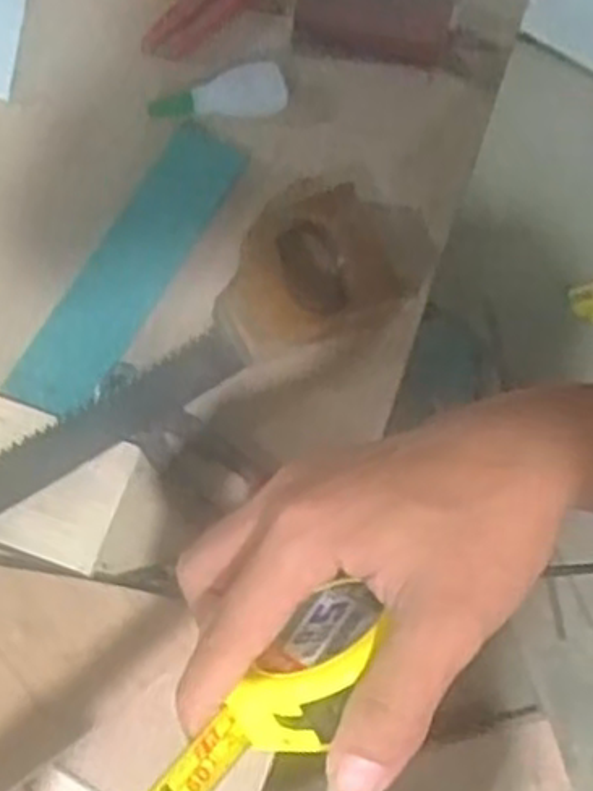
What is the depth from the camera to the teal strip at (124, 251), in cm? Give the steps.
Edges: (221, 138), (37, 407)
Real size across the line of sight: about 20.3 cm
Size in the image = sqrt((221 - 37)^2 + (407 - 138)^2) = 326 px
Focal length: about 1030 px
Depth = focal length * real size / size in the image = 1030 * 20.3 / 326 = 64.1 cm
